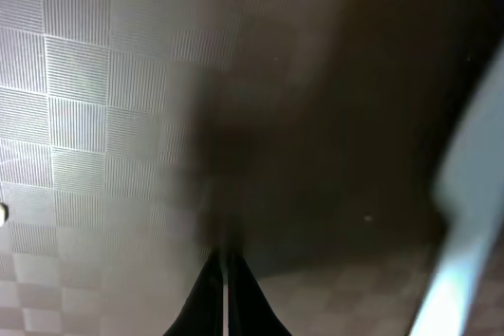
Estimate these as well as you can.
<question>How much should the end effector move right or left, up or down, and forward or back to get to the blurred light blue utensil @ [478, 180]? Tell me briefly.</question>
<answer>70 mm to the right, 33 mm up and 4 mm forward, relative to the hand.</answer>
